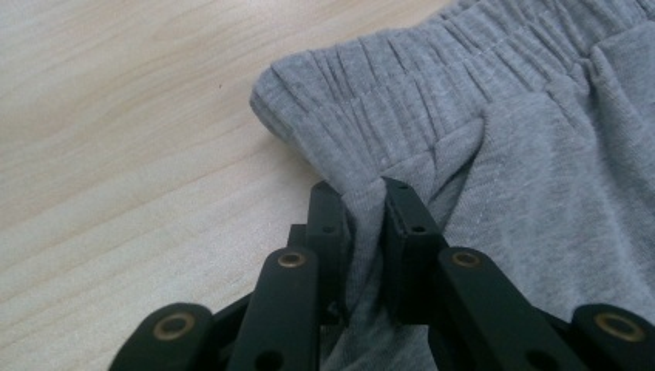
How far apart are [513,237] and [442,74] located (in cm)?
5.9

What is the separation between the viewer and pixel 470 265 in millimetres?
70

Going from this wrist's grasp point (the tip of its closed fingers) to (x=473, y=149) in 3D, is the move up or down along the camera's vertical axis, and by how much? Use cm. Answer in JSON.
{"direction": "up", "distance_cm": 1.9}

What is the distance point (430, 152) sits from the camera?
4.08 inches

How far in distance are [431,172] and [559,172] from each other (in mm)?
43

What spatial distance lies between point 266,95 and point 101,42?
86mm

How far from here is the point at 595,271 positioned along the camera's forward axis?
0.316ft

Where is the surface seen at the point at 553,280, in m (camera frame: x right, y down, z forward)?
(0.065, 0.027, 0.095)

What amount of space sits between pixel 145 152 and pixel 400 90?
92mm

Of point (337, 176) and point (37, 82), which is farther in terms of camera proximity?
point (37, 82)

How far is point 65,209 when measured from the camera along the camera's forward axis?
0.11 meters

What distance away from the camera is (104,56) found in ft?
0.43

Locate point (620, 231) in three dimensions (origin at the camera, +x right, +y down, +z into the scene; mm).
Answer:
(90, 14, 102)

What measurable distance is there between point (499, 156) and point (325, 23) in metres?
0.09

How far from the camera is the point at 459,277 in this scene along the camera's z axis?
0.07 metres

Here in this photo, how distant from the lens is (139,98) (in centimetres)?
12.6

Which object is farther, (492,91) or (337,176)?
(492,91)

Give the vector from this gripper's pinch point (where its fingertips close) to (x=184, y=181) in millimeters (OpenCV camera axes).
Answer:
(-60, -9, 4)

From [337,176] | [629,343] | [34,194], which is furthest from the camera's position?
[34,194]

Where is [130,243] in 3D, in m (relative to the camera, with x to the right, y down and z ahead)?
(-0.065, 0.019, 0.110)

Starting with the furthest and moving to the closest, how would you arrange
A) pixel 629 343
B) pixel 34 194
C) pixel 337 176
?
pixel 34 194, pixel 337 176, pixel 629 343

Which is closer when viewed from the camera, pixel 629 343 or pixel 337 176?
pixel 629 343

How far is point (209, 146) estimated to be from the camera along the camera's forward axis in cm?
12.1

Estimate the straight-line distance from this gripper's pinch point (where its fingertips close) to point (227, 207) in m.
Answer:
0.04

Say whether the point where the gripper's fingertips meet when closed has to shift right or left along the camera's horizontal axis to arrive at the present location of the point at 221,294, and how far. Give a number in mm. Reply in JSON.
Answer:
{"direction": "left", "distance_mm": 44}

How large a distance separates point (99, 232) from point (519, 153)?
13.8cm

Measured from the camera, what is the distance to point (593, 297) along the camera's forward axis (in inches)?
3.71
